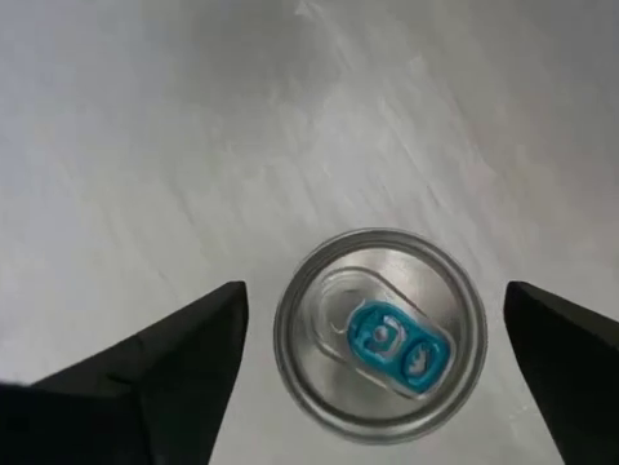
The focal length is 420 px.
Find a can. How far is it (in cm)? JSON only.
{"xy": [379, 331], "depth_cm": 23.8}
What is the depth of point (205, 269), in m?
0.24
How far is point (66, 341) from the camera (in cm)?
23.3
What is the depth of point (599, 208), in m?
0.25
